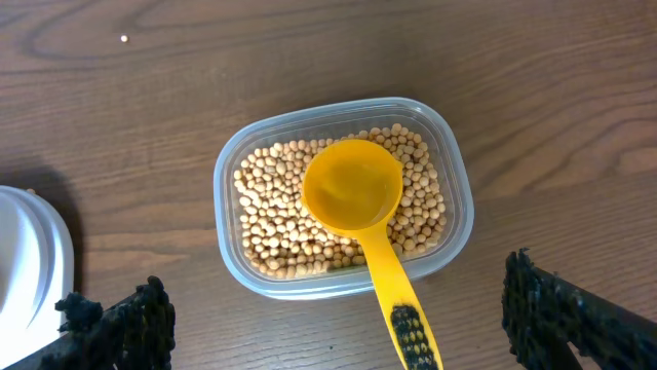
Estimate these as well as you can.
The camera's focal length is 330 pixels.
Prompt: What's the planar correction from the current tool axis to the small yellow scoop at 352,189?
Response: right 0.7 in / down 1.2 in

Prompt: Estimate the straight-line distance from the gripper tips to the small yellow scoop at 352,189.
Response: 5.7 in

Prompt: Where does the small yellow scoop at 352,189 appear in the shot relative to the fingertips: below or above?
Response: above

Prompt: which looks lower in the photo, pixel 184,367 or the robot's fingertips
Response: pixel 184,367

